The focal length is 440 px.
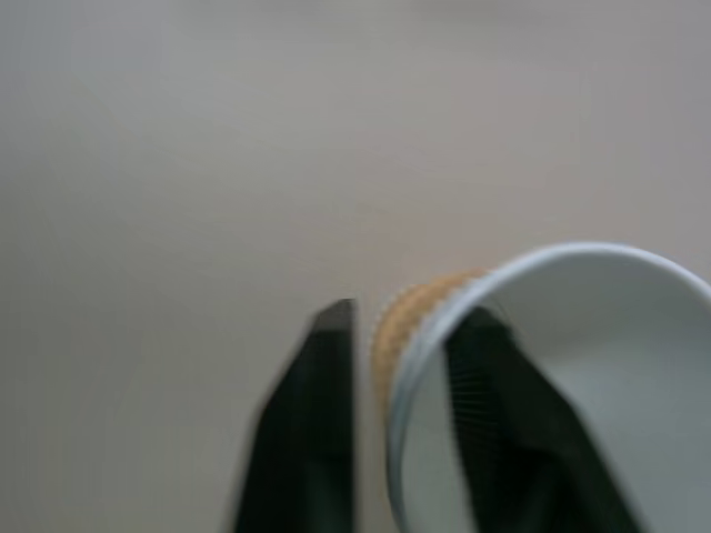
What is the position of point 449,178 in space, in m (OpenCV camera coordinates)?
(0.037, -0.033, 0.163)

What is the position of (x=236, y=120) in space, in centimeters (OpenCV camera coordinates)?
(-3.9, -5.1, 15.1)

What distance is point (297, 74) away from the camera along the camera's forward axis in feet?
0.503

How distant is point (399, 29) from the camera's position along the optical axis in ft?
0.518

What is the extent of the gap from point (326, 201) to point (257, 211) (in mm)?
24

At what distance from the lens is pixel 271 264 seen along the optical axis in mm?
154

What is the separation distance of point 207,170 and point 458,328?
0.354 feet

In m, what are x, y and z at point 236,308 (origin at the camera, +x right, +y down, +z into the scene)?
(-0.040, 0.015, 0.153)

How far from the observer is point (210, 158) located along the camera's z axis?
15.1 centimetres

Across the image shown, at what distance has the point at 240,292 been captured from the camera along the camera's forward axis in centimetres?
15.3

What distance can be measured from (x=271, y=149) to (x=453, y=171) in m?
0.067

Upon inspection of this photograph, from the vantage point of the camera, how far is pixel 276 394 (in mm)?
71

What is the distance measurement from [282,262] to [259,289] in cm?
1.2

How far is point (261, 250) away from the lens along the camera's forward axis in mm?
154

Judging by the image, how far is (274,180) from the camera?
154mm

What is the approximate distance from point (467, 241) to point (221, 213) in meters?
0.090

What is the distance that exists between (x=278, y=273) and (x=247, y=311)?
17 mm

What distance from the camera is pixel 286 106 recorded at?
15.3 cm
